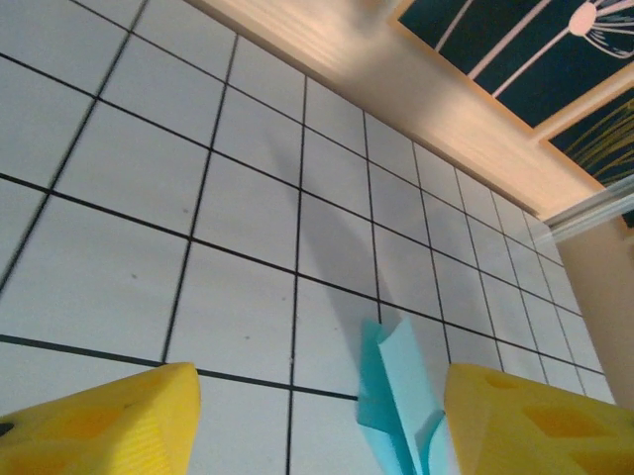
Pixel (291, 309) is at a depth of 34 centimetres.
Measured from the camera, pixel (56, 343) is 23 centimetres away.
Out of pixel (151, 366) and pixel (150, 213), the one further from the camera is pixel (150, 213).
